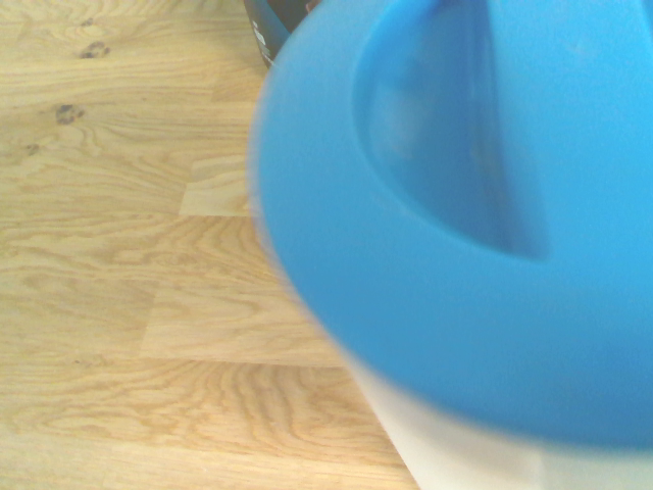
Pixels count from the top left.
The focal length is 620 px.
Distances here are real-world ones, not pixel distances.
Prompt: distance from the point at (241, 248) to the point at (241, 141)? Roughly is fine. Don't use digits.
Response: four inches

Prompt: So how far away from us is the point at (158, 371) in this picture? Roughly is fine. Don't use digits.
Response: fourteen inches

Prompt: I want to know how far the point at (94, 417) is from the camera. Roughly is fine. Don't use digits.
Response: fourteen inches

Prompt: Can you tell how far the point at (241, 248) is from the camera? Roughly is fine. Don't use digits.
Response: sixteen inches

